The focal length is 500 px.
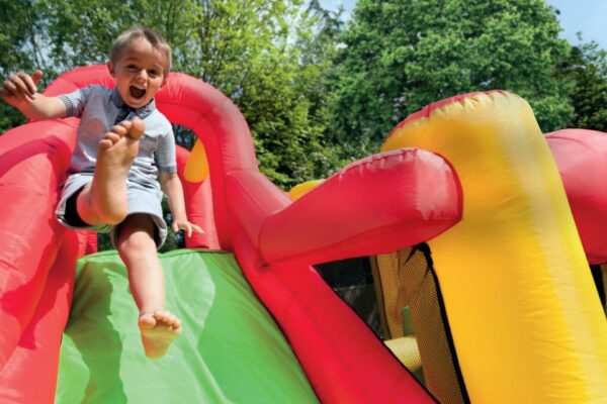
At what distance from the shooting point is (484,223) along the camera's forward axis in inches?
55.8

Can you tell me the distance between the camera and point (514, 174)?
1.41 meters

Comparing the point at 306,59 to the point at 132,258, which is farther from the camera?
the point at 306,59

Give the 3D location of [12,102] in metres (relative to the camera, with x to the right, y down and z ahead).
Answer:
(-0.85, -0.29, 1.46)

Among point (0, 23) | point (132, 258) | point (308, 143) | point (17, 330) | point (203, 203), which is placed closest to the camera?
point (17, 330)

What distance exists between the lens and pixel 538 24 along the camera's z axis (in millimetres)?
12258

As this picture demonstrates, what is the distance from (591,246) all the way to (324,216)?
96cm

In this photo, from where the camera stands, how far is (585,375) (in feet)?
4.16

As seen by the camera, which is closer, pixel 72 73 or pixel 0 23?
pixel 72 73

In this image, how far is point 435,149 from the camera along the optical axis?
1549 millimetres

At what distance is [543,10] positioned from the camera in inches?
492

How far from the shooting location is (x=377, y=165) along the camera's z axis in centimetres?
150

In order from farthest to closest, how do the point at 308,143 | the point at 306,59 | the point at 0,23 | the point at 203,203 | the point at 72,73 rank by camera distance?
the point at 306,59 → the point at 308,143 → the point at 0,23 → the point at 203,203 → the point at 72,73

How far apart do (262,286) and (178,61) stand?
25.6ft

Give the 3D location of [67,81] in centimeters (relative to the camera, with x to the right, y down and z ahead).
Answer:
(-118, -60, 250)

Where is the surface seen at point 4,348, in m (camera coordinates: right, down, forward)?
(-0.72, 0.35, 1.20)

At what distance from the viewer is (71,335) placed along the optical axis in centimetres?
163

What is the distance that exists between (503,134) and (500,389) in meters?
0.71

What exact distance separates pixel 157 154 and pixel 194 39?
7.77 meters

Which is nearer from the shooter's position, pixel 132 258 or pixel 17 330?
pixel 17 330

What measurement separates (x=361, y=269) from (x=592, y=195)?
324cm

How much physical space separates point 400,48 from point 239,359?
11683mm

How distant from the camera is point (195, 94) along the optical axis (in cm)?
284
